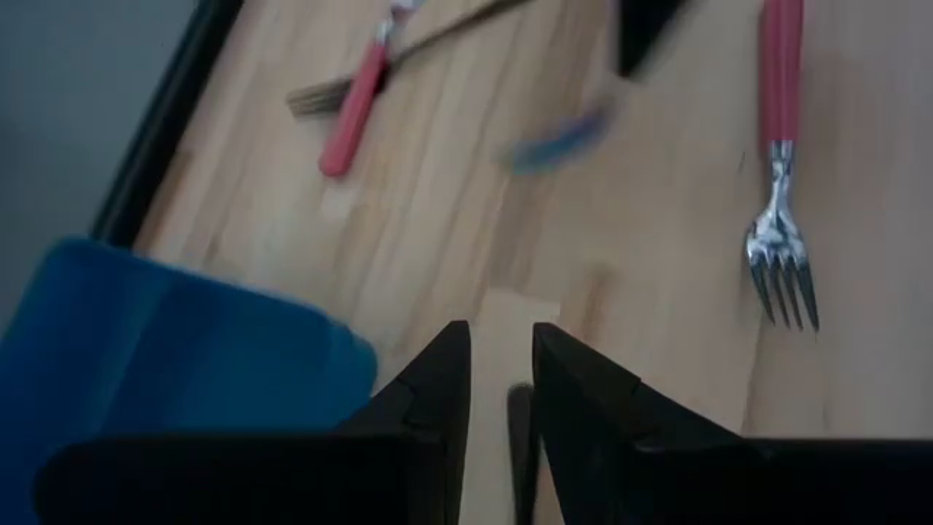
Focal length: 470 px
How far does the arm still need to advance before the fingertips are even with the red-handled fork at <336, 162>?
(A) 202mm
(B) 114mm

A

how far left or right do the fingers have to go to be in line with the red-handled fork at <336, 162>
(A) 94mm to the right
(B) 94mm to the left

B

